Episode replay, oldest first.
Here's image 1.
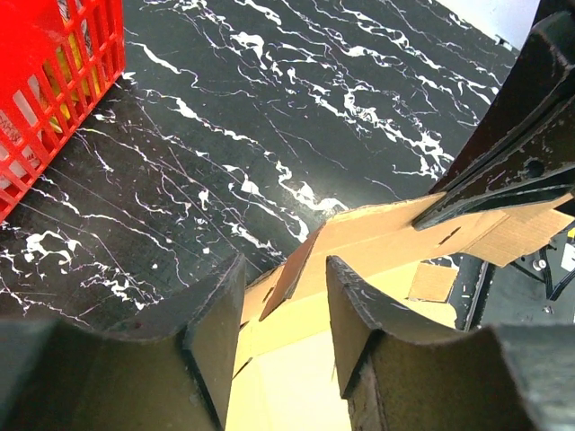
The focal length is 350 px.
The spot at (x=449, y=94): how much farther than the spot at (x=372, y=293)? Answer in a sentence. The difference in camera distance, the spot at (x=449, y=94) minus the spot at (x=372, y=293), is 0.380 m.
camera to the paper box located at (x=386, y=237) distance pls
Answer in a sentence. Looking through the camera, the paper box located at (x=386, y=237) is about 0.220 m away.
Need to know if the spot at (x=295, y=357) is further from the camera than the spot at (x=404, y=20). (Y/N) N
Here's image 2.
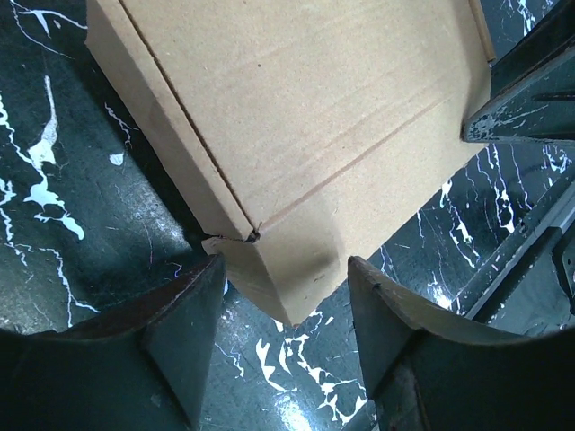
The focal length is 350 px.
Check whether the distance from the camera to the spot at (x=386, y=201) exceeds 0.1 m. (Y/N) Y
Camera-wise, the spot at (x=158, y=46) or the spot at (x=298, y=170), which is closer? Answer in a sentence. From the camera's viewpoint, the closer of the spot at (x=158, y=46) and the spot at (x=298, y=170) is the spot at (x=158, y=46).
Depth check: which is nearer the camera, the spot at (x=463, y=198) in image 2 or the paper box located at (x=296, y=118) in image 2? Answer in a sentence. Measured from the camera, the closer of the spot at (x=463, y=198) in image 2 and the paper box located at (x=296, y=118) in image 2 is the paper box located at (x=296, y=118) in image 2.
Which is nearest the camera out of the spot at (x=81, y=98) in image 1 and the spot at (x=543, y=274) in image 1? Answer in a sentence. Of the spot at (x=81, y=98) in image 1 and the spot at (x=543, y=274) in image 1, the lower depth value goes to the spot at (x=81, y=98) in image 1.
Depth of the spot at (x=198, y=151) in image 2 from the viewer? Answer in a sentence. From the lens, the spot at (x=198, y=151) in image 2 is about 0.114 m away.
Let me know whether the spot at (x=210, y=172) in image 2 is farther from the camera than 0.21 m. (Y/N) N
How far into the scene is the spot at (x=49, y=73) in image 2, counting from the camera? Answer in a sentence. Seen from the camera, the spot at (x=49, y=73) in image 2 lies at a depth of 0.136 m.
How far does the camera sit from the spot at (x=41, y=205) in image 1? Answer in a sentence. The range from the camera to the spot at (x=41, y=205) in image 1 is 0.313 m.
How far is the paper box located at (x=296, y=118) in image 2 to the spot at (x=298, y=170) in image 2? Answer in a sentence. The actual distance between the paper box located at (x=296, y=118) in image 2 and the spot at (x=298, y=170) in image 2 is close to 0.020 m.
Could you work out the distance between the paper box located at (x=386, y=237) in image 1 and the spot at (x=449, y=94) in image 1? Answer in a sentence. The 3D distance between the paper box located at (x=386, y=237) in image 1 and the spot at (x=449, y=94) in image 1 comes to 0.357 m.
